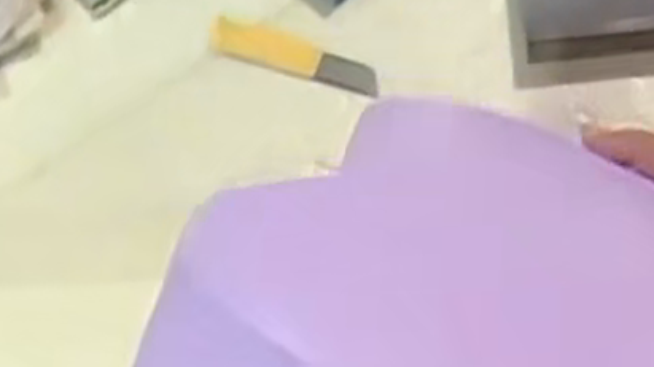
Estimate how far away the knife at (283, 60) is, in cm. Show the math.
Edges: (210, 29), (377, 79)
Actual size across the line of sight ≈ 9.6 cm
Size in pixels = √((377 − 210)² + (79 − 29)²) = 174 px
Focal length ≈ 1240 px
Depth = focal length × actual size / size in pixels = 1240 × 9.6 / 174 = 68.4 cm
